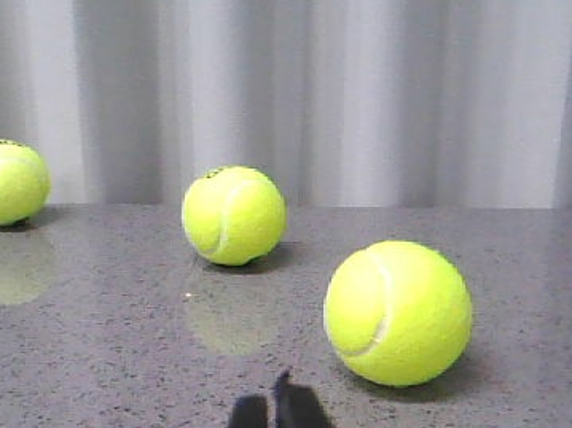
Q: What's the distance to the surface at column 466, row 155 from the camera position? No need to be exact.
A: 665 mm
Q: What distance separates the surface at column 472, row 163 from the camera? No need to be exact.
A: 666 mm
Q: Under 1000 mm from the camera, the surface at column 53, row 139?
A: yes
Q: How much distance separates the camera from the surface at column 335, row 387? No need to be exact.
A: 355 mm
Q: Not the pixel distance, the real one: how far is the surface at column 262, row 296 from the surface at column 335, row 387? No need to be exact.
A: 118 mm
Q: How far would I have to move to get from the surface at column 472, row 163 to the surface at column 466, row 155 in a straight line? No need to be exact.
A: 9 mm
Q: At what distance from the camera does the surface at column 518, row 136 appear? No need to be exact.
A: 648 mm
